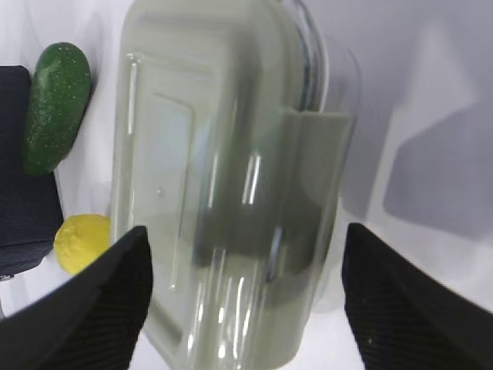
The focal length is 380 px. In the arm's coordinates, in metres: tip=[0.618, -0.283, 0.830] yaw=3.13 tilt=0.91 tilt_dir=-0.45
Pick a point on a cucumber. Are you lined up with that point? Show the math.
Cucumber: at (60, 89)
Where the gripper would land if lowered vertically: (244, 250)
Error right in the picture ~ -0.237 m
Error up in the picture ~ 0.075 m
Picture right, in the arm's axes = (cos(yaw), sin(yaw)) = (cos(3.13), sin(3.13)) = (-1.000, 0.012)
Picture up, in the arm's axes = (-sin(yaw), cos(yaw)) = (-0.012, -1.000)
Move = error right * picture right + error up * picture up = -0.237 * (-1.000, 0.012) + 0.075 * (-0.012, -1.000) = (0.236, -0.078) m
Goal = tip + move = (0.618, -0.283) + (0.236, -0.078) = (0.854, -0.361) m
Distance to move = sqrt(0.236**2 + (-0.078)**2) = 0.249 m
Lined up (within 0.02 m)? 0.249 >= 0.02, so no
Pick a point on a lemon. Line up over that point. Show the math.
Lemon: at (82, 237)
Where the gripper would land if lowered vertically: (244, 250)
Error right in the picture ~ -0.198 m
Error up in the picture ~ -0.036 m (as if seen from straight overhead; perspective puts the point's pixel above the landing spot)
Picture right, in the arm's axes = (cos(yaw), sin(yaw)) = (cos(3.13), sin(3.13)) = (-1.000, 0.012)
Picture up, in the arm's axes = (-sin(yaw), cos(yaw)) = (-0.012, -1.000)
Move = error right * picture right + error up * picture up = -0.198 * (-1.000, 0.012) + (-0.036) * (-0.012, -1.000) = (0.198, 0.034) m
Goal = tip + move = (0.618, -0.283) + (0.198, 0.034) = (0.816, -0.249) m
Distance to move = sqrt(0.198**2 + 0.034**2) = 0.201 m
Lined up before moving (within 0.02 m)? 0.201 >= 0.02, so no
